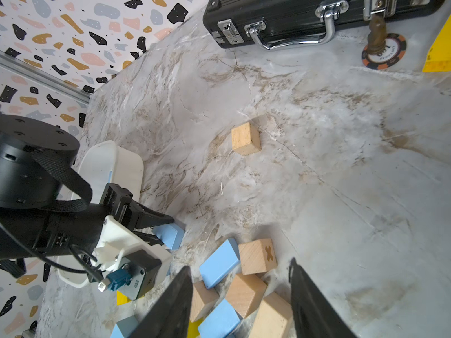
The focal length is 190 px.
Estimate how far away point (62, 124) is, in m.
0.691
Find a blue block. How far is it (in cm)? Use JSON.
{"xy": [224, 259], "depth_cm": 24.0}
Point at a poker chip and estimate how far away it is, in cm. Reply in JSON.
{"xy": [380, 61], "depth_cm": 20.8}
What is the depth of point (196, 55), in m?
0.403
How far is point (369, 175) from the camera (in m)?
0.191
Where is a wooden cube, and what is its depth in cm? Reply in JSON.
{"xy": [258, 256], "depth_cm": 20.2}
